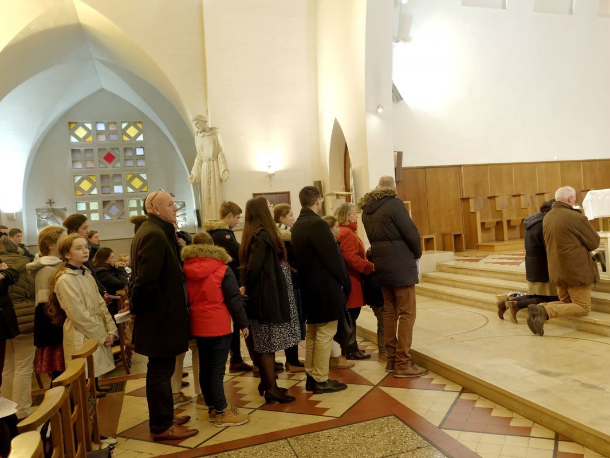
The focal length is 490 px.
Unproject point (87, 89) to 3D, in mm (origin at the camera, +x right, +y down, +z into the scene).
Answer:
(-6395, -4116, 14365)

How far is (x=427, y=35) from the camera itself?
10.8 m

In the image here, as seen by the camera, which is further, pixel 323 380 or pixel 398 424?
pixel 323 380

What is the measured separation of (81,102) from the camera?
14794 millimetres

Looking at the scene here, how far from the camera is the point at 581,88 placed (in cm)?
1189

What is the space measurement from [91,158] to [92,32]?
4.75 m

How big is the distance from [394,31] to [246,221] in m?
8.38

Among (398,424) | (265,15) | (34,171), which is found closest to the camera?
(398,424)

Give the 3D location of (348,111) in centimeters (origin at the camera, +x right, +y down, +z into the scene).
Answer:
(81, -220, 925)

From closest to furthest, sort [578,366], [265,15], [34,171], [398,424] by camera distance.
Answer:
[398,424], [578,366], [265,15], [34,171]

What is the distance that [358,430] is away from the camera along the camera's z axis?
306 cm

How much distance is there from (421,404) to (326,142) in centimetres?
778

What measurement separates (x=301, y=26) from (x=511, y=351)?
855 centimetres

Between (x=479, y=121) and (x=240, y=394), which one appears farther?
(x=479, y=121)

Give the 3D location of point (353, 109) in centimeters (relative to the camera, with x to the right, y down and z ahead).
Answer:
(88, -218, 899)

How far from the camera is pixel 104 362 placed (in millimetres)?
3211

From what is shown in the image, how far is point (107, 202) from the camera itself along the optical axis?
14882 millimetres

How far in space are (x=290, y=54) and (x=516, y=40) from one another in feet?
17.1

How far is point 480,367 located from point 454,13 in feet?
31.0

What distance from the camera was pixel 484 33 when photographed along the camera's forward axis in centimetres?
1113

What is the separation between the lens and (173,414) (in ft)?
10.2

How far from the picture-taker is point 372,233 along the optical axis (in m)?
4.09
